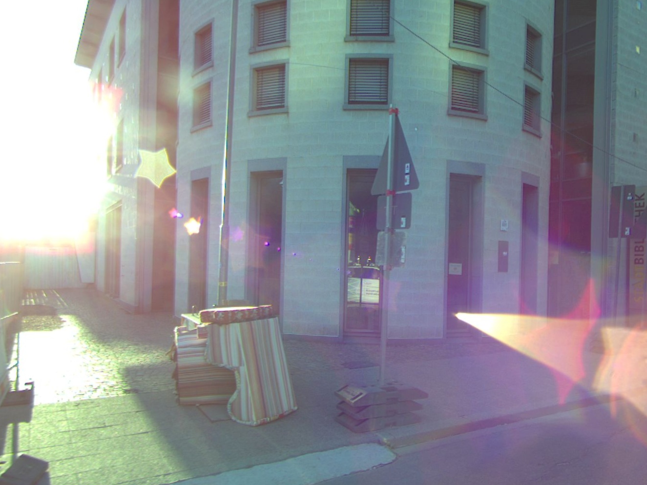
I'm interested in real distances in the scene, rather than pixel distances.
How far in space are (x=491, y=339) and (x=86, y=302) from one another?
1253cm

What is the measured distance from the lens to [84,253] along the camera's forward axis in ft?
77.0

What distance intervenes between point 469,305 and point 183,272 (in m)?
6.19

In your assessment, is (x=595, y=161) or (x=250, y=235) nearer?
(x=250, y=235)

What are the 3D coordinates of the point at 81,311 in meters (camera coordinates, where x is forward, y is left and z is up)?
(13.19, 6.68, -1.83)

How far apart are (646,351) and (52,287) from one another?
2351 cm

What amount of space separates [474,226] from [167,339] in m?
6.07

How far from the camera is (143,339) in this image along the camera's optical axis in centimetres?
832

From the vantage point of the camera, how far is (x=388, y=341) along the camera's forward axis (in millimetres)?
8605

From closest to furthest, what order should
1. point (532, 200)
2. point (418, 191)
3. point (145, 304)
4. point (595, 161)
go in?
point (418, 191) < point (532, 200) < point (595, 161) < point (145, 304)

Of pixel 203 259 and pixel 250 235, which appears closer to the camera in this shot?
pixel 250 235

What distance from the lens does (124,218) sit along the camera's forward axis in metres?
14.9

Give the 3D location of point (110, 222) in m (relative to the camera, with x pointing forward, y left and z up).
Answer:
(17.06, 7.54, 0.66)

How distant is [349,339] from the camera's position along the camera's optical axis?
8.62 meters

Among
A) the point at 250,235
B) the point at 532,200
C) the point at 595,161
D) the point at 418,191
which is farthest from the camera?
the point at 595,161

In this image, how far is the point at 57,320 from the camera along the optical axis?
11.0 metres

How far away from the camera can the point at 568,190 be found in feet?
39.4

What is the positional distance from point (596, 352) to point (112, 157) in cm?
1611

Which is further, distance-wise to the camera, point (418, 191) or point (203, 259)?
point (203, 259)

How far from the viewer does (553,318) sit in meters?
12.2

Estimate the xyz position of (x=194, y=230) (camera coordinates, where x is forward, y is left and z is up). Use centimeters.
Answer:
(1080, 291, 26)

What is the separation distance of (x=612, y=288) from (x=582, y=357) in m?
4.21

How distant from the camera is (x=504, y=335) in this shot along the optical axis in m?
9.46
